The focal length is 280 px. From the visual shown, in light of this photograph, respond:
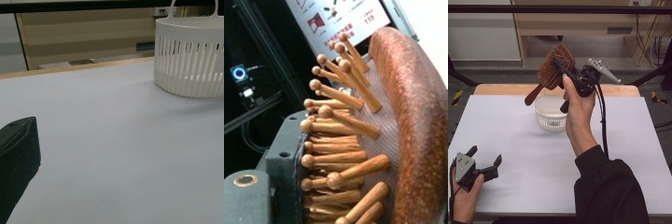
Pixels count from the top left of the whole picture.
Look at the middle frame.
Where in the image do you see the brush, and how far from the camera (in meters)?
[404, 155], 0.069 meters

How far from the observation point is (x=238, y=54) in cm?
141.9

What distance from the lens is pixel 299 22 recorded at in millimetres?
1599

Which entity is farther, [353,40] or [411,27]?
[353,40]

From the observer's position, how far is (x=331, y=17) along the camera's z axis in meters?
1.470

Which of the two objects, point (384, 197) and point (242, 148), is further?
point (242, 148)

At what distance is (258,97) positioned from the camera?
1426mm

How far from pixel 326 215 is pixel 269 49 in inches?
55.90

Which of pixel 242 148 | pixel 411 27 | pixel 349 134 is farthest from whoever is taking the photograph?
pixel 242 148

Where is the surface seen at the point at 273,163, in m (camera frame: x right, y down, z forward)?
(-0.018, 0.015, 0.081)

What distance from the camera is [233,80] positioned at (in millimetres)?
1386

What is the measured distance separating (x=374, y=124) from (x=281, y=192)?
0.035 meters

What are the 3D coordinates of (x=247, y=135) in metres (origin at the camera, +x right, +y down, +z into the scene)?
(-0.444, 0.121, 1.417)

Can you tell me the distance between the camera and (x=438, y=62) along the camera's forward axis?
1.271 metres

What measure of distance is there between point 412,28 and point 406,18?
5.5 cm

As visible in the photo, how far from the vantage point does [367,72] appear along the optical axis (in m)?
0.110

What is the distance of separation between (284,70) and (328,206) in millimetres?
1412

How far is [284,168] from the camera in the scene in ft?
0.266
